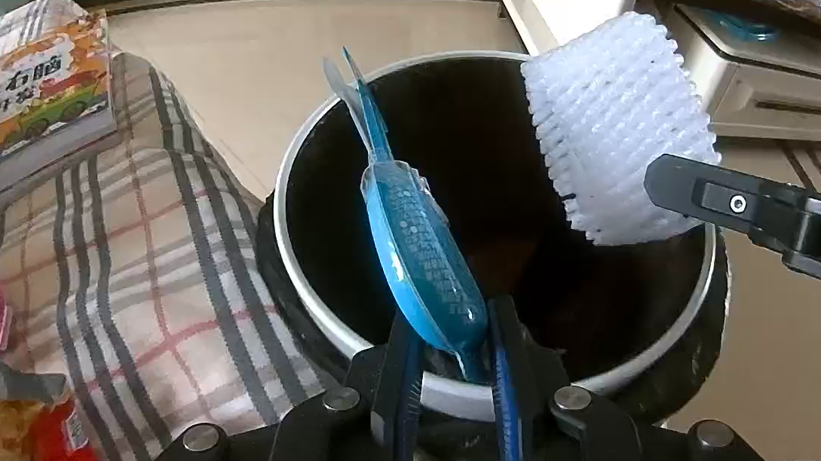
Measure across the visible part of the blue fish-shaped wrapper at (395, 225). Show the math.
Physical size: about 1.8 cm
Edges: (372, 237), (438, 205)
Size in the image = sqrt((438 - 372)^2 + (237 - 205)^2) = 73 px
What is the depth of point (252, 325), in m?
0.157
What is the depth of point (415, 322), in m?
0.101
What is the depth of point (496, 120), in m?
0.284
